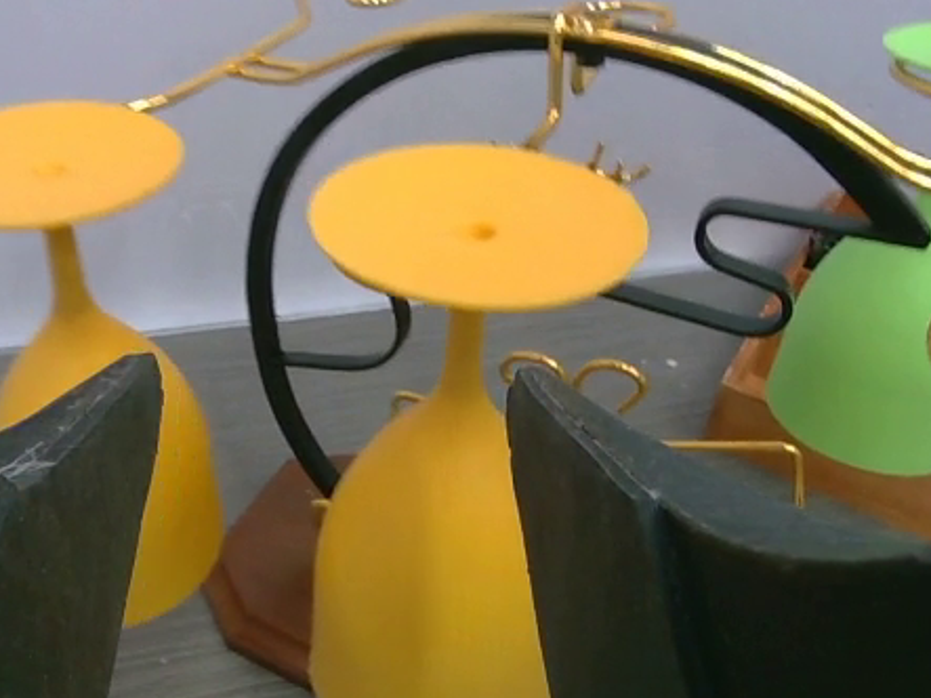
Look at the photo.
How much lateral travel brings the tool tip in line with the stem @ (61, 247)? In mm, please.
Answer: left by 81 mm
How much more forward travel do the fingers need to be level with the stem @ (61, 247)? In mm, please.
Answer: roughly 79 mm
